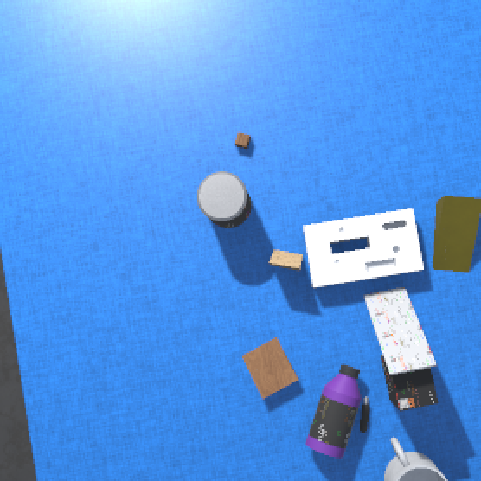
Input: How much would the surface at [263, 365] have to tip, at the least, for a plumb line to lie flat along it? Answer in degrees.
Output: 72
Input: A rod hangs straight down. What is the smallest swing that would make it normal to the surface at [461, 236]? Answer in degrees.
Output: 32
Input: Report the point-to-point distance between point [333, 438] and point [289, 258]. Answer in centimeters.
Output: 27
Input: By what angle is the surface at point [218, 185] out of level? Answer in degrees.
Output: 1
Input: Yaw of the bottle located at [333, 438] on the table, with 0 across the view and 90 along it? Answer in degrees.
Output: 71
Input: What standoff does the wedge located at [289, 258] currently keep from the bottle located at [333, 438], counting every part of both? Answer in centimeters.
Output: 16
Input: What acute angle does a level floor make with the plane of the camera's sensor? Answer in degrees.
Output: 6
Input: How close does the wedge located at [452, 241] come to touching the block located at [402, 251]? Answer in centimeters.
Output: 2
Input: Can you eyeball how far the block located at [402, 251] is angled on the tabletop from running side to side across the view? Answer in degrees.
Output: 9
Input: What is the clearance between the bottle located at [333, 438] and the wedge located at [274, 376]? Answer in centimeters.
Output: 4
